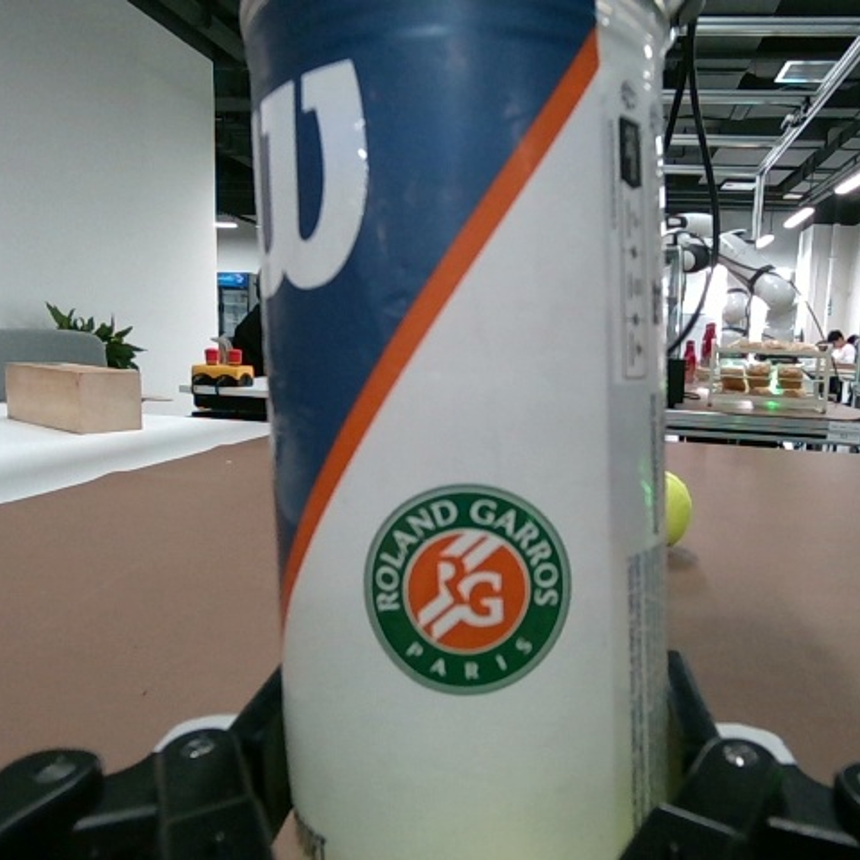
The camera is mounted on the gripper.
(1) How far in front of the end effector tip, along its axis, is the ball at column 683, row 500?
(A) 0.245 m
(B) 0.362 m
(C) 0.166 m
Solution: (B)
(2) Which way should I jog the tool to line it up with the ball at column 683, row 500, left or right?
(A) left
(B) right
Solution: (B)
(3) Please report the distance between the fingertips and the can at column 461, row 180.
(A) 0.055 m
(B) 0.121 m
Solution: (B)
